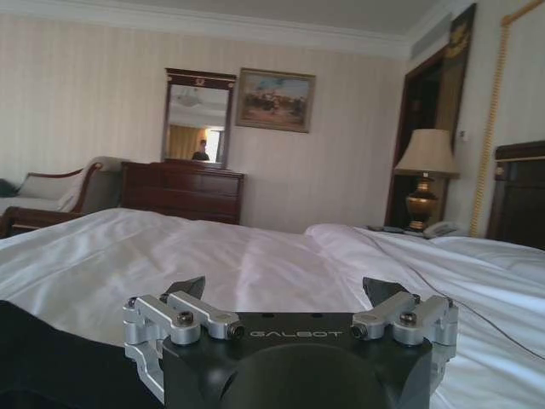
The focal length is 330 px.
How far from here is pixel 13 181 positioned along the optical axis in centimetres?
358.7

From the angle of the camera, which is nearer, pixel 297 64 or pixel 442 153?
pixel 442 153

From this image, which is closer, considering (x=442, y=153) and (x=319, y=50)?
(x=442, y=153)

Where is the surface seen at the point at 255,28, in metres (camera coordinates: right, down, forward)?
(-0.135, -1.904, 3.522)

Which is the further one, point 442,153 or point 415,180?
point 415,180

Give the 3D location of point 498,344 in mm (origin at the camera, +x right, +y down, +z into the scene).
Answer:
(365, 218, 524)

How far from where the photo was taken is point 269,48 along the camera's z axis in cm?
354.3

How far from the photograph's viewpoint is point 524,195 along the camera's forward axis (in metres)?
1.712

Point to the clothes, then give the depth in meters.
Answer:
(51, 362), 0.346 meters

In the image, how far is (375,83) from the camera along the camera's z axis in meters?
3.590

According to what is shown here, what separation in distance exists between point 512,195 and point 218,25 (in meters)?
3.142

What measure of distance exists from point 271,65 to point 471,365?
3.555 meters

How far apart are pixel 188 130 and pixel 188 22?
1.143m

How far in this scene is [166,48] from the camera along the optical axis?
138.79 inches

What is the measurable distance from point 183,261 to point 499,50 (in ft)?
7.669

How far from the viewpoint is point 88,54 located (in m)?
3.513

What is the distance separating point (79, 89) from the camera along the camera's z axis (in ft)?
11.620

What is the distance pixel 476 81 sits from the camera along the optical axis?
7.476 feet
